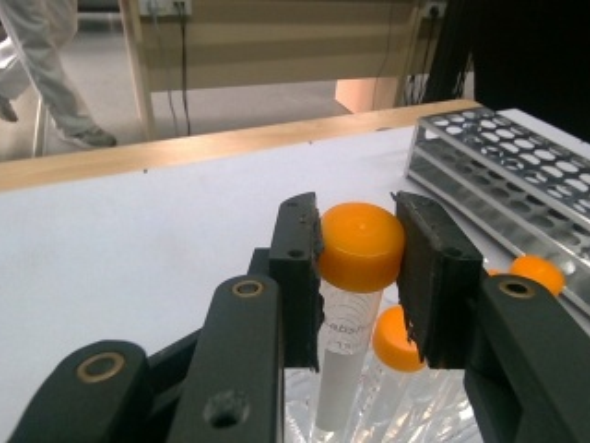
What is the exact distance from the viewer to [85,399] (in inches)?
2.10

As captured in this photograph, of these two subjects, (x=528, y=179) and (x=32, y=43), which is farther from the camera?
(x=32, y=43)

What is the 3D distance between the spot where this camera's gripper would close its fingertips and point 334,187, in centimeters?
32.3

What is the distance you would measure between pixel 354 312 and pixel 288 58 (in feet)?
5.565

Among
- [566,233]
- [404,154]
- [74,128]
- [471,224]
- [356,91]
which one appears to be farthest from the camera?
[356,91]

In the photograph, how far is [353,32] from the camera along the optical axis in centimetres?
168.2

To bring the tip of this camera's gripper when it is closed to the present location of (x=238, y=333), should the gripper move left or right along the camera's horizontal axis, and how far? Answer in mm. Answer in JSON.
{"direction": "left", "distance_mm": 24}

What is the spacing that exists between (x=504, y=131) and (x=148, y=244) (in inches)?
14.10

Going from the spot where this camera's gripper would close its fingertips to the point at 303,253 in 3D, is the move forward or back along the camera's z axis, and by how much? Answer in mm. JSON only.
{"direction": "back", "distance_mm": 30}

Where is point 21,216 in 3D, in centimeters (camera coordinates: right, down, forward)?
(-23.8, -0.4, 35.9)

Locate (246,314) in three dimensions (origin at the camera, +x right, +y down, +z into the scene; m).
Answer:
(-0.008, 0.015, 0.065)

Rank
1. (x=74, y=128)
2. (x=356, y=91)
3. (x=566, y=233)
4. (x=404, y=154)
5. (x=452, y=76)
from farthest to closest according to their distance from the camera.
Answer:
1. (x=356, y=91)
2. (x=74, y=128)
3. (x=452, y=76)
4. (x=404, y=154)
5. (x=566, y=233)

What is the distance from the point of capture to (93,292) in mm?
298

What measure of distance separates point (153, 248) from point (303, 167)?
0.636ft

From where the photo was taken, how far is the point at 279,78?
5.538 feet

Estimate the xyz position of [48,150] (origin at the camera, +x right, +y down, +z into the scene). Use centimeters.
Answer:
(-112.8, -32.6, 188.6)

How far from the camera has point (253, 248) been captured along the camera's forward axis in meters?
0.340

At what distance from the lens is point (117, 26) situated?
147.19 inches

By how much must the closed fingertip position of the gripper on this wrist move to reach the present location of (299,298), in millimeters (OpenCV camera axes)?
(-15, 13, -32)

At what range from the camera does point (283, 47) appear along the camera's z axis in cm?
161.8

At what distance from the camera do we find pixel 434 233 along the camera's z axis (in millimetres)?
85

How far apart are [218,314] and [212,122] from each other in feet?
7.165

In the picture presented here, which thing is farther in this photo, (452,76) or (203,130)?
(203,130)

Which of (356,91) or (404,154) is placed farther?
(356,91)

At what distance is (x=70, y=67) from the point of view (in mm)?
2790

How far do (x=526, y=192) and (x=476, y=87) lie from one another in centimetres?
137.7

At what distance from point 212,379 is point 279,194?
1.192ft
